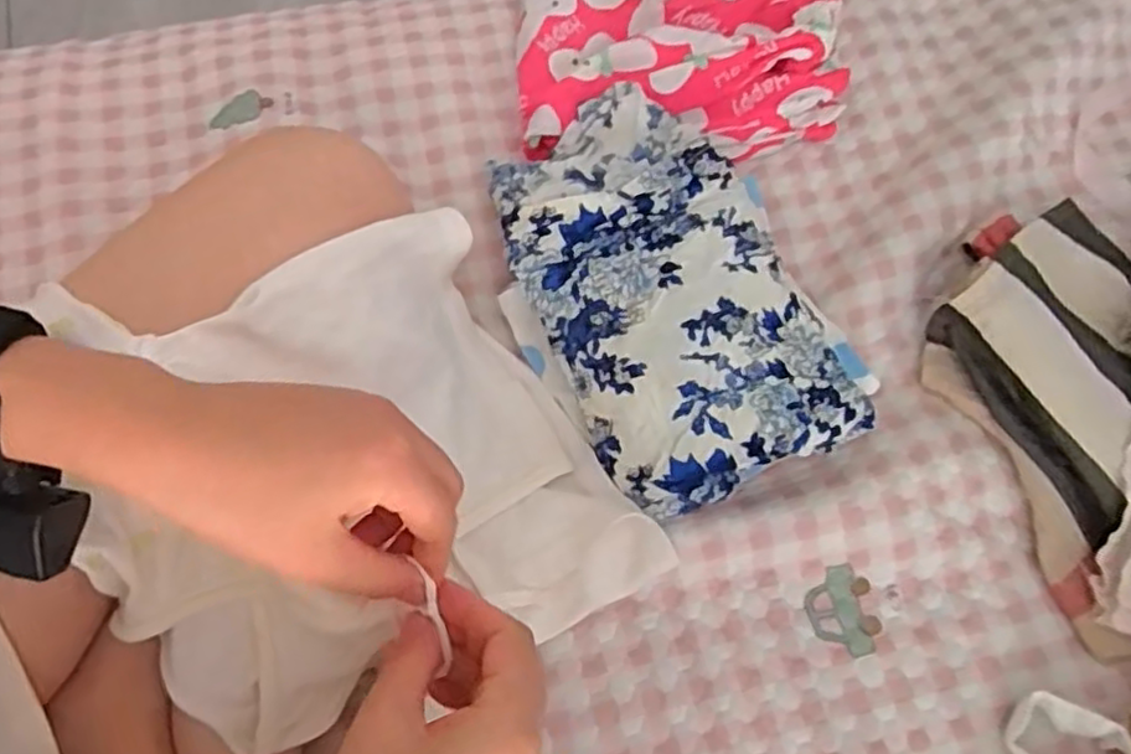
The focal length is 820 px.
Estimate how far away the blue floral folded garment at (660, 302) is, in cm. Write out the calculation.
Edges: (585, 103), (809, 456)
Physical size ≈ 23.5 cm
Size in pixels = √((809 − 585)² + (456 − 103)²) = 418 px
Depth = focal length × physical size / size in pixels = 820 × 23.5 / 418 = 46.1 cm
